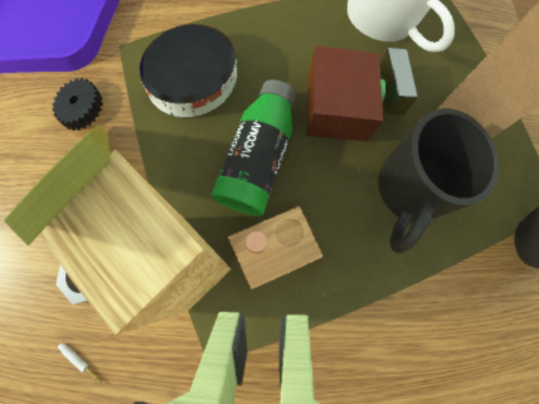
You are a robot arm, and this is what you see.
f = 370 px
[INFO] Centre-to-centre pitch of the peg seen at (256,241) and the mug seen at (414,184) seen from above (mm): 149
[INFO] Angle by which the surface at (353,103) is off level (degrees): 0
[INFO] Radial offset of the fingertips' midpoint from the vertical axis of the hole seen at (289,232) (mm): 64
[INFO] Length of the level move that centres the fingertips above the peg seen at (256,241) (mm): 51
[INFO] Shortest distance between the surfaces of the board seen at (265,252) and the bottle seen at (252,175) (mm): 5
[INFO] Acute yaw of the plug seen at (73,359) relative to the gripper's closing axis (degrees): 35
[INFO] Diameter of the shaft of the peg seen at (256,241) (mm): 15
